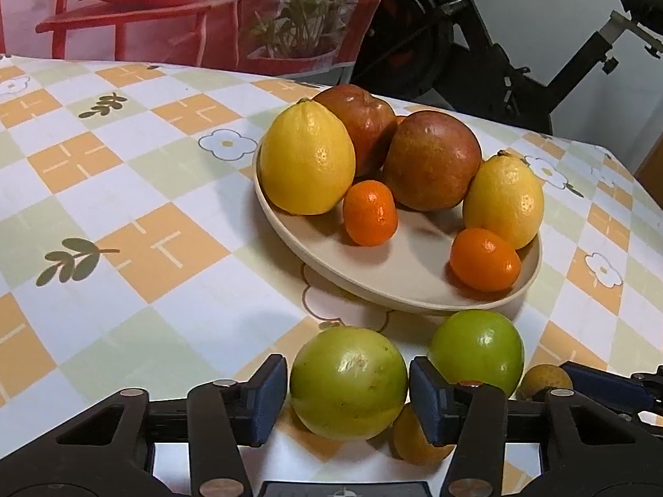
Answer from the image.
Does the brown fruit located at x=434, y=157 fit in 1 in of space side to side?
No.

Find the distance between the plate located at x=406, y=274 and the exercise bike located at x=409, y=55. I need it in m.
1.221 m.

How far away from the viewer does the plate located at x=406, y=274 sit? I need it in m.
0.249 m.

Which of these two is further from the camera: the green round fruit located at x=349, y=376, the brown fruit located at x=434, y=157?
The brown fruit.

